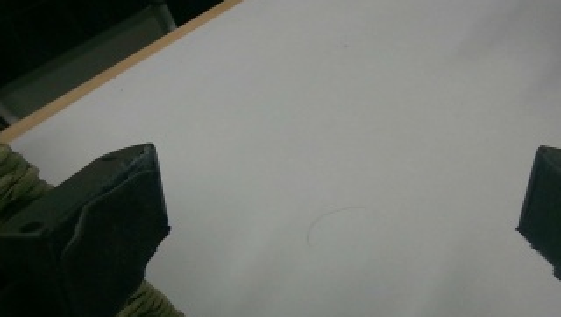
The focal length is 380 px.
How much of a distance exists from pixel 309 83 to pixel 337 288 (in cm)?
19.0

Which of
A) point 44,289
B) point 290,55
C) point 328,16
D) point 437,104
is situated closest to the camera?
point 44,289

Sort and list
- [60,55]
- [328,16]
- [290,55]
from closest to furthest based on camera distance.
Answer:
[290,55], [328,16], [60,55]

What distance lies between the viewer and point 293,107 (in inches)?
11.41

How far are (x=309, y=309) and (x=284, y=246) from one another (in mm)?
38

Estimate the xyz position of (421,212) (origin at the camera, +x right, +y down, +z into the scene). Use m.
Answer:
(0.070, 0.027, 0.183)

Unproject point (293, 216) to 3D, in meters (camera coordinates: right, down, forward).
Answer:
(0.008, 0.031, 0.206)

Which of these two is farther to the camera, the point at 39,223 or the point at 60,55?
the point at 60,55

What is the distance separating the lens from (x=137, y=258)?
0.08 metres

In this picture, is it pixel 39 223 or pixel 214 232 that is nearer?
pixel 39 223

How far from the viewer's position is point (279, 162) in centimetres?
24.5

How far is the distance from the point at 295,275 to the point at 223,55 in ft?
0.95

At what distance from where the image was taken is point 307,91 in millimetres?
302

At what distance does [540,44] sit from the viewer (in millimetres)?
266

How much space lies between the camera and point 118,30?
175.0cm

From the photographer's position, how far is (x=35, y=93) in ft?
5.03

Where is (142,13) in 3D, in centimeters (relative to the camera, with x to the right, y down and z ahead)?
(-61.3, -65.3, 180.1)

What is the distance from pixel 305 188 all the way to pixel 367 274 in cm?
6.8

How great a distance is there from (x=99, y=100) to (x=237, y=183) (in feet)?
0.77

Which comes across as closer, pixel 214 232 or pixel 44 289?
pixel 44 289

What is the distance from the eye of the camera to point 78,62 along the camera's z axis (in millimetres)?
1666

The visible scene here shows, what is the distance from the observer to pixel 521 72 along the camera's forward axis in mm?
246

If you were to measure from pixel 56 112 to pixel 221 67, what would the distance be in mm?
196
